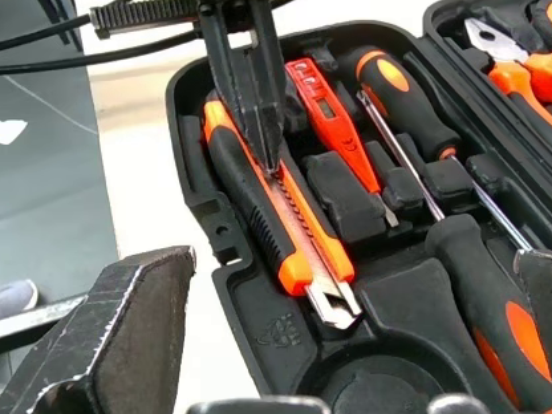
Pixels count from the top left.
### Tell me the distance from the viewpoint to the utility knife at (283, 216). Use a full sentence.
The utility knife at (283, 216) appears at a camera distance of 8.6 inches.

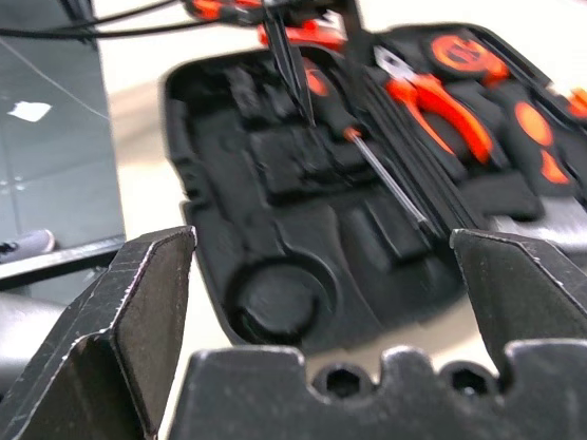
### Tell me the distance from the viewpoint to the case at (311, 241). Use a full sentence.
The case at (311, 241) appears at a camera distance of 9.1 inches.

